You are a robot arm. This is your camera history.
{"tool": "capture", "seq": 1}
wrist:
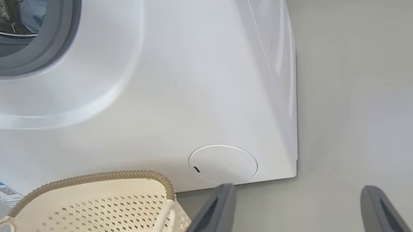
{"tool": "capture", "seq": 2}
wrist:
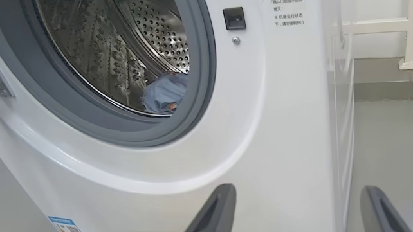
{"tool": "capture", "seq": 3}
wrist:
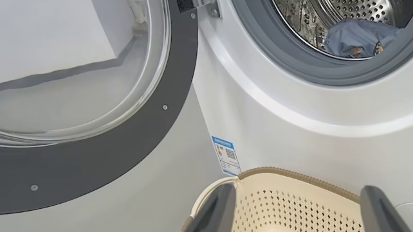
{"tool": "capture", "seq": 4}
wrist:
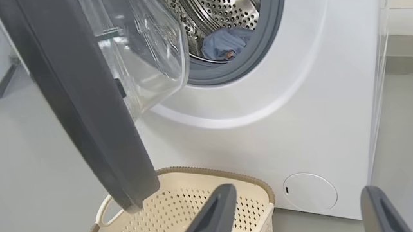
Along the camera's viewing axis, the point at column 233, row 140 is 57.6 cm out.
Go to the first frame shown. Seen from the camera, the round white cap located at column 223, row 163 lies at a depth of 48.8 cm.
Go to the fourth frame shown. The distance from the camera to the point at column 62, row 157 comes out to 108.4 cm.
